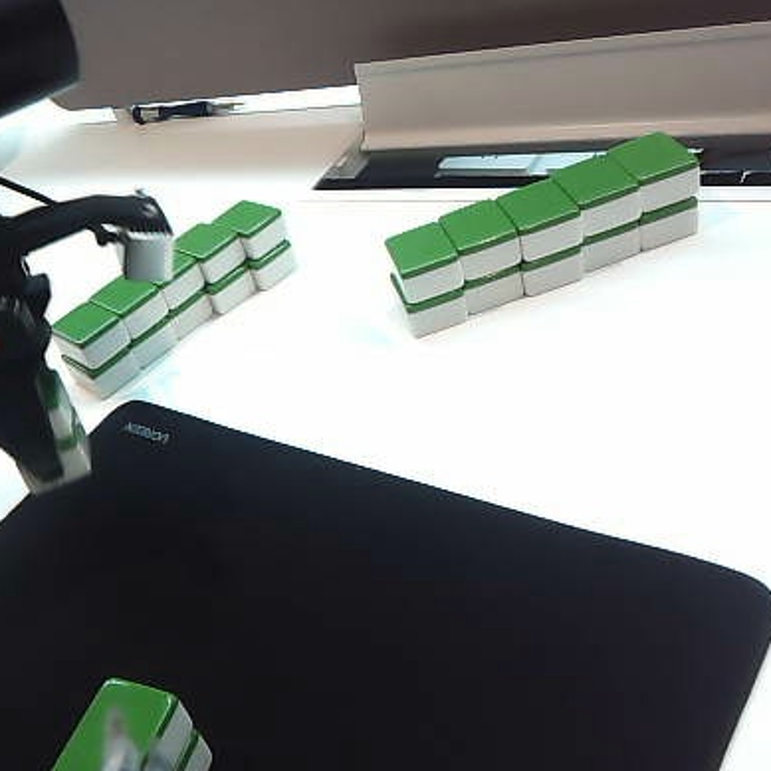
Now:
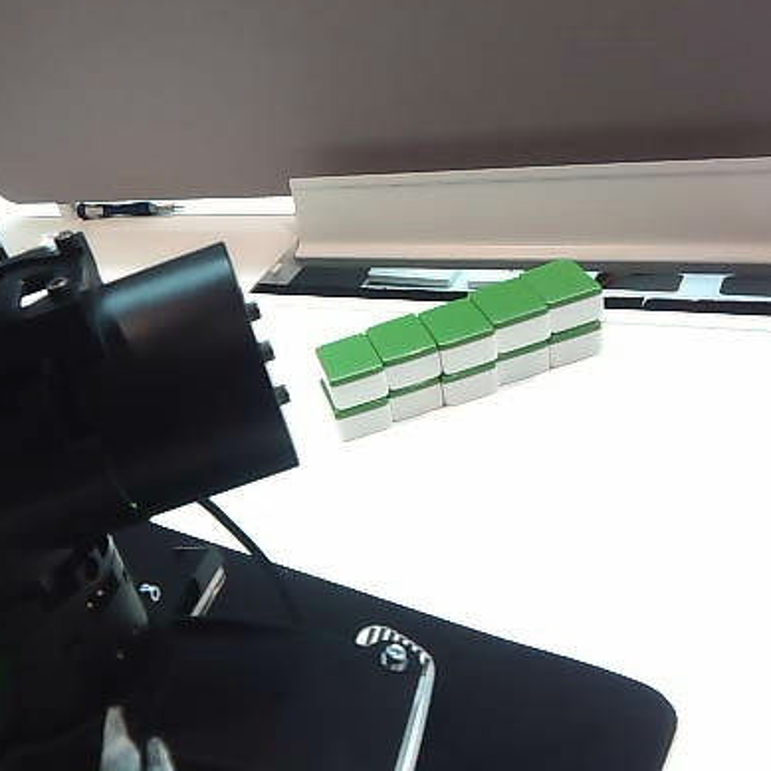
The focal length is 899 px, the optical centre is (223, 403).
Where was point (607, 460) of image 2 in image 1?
[703, 345]
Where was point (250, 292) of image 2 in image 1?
[314, 188]
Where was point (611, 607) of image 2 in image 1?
[708, 496]
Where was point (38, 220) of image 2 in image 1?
[93, 127]
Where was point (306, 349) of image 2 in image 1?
[375, 242]
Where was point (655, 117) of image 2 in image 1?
out of view
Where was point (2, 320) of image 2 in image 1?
moved
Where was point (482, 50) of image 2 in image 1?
out of view
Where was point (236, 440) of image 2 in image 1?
moved
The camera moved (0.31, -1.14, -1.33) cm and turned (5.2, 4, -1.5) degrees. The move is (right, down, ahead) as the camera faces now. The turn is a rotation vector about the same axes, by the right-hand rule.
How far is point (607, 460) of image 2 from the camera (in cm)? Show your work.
Same point in image 1: (703, 345)
Lens distortion: small
Without the rotation = (703, 345) rotated by (-5.2, -4, 1.5) degrees = (625, 439)
Shift in y = 439 - 460 = -21 px
Pixels from centre = 439 - 403 = 36 px
Depth = (focal length * move down - pixels from centre * move ahead) / shift = (899 * (-1.14) - 36 * (-1.33)) / (-21) = (-1024.86 - (-47.88)) / (-21) = -976.98 / (-21) = 46.5 cm
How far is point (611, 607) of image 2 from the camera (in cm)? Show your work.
Same point in image 1: (708, 496)
Lens distortion: small
Without the rotation = (708, 496) rotated by (-5.2, -4, 1.5) degrees = (632, 587)
Shift in x = 632 - 611 = 21 px
Pixels from centre = 632 - 223 = 409 px
Depth = (focal length * move right - pixels from centre * move ahead) / shift = (899 * 0.31 - 409 * (-1.33)) / 21 = (278.69 - (-543.97)) / 21 = 822.66 / 21 = 39.2 cm
